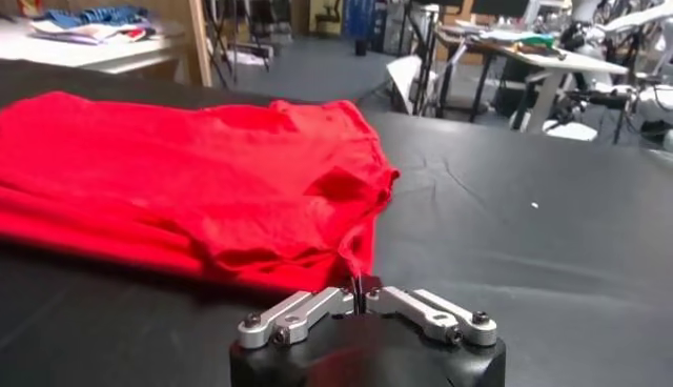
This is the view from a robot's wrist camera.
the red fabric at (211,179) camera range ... 12.8 in
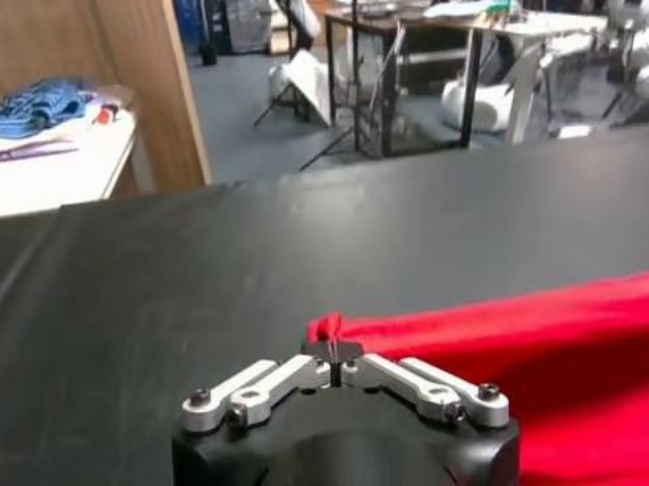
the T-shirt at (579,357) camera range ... 10.9 in
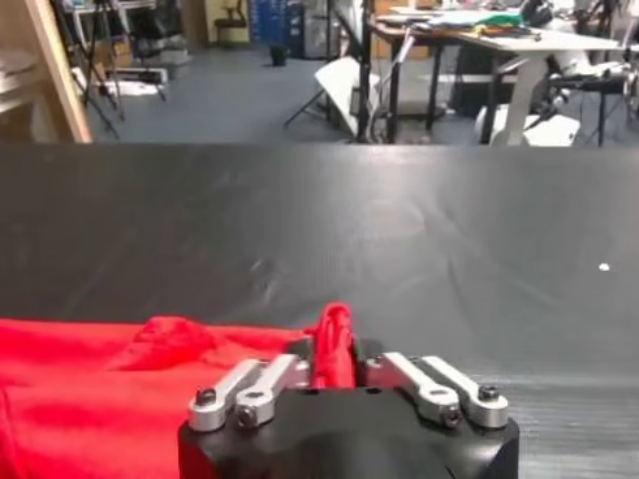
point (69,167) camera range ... 18.1 in
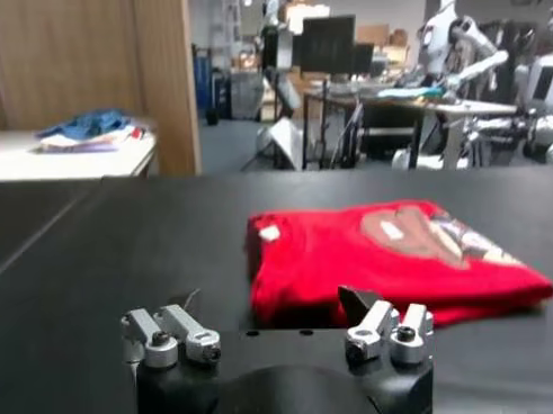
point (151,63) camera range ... 49.6 in
